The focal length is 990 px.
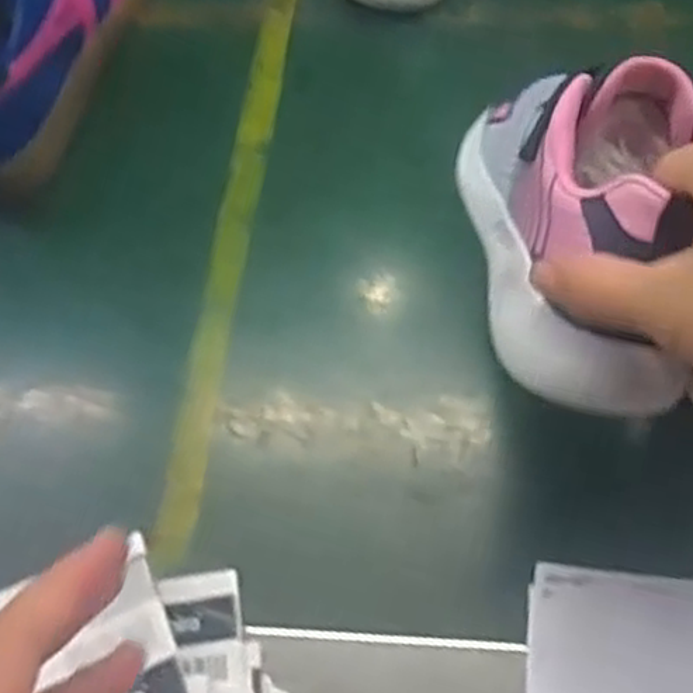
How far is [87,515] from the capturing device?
1.675 ft

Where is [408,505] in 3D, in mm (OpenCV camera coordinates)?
(29, 74, 472)

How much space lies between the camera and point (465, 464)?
47.6 centimetres

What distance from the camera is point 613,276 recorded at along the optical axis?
0.998ft

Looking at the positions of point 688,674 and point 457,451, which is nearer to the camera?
point 688,674

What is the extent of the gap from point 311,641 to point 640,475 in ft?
0.611

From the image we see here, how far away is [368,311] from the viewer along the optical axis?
0.552m

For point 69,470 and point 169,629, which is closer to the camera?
point 169,629

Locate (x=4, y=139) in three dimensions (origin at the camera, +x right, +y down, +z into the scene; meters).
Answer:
(-0.183, -0.111, 0.540)

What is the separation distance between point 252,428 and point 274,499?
0.039 metres

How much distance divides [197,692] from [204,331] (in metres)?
0.188

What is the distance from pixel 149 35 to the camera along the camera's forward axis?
2.094ft

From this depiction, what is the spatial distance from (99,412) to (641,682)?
0.970 ft

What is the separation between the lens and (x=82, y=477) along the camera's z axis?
0.514m

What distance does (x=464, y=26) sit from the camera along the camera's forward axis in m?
0.611

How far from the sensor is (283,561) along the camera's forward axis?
466 millimetres

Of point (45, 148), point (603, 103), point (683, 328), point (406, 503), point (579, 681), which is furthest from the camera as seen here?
point (45, 148)

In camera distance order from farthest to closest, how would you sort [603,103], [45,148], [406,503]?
[45,148] → [406,503] → [603,103]

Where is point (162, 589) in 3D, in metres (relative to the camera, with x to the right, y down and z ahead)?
(-0.075, 0.100, 0.425)

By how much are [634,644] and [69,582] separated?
234 mm

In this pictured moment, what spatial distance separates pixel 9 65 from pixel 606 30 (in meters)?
0.344

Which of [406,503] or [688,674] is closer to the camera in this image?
[688,674]

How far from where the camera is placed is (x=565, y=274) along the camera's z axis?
0.320 meters
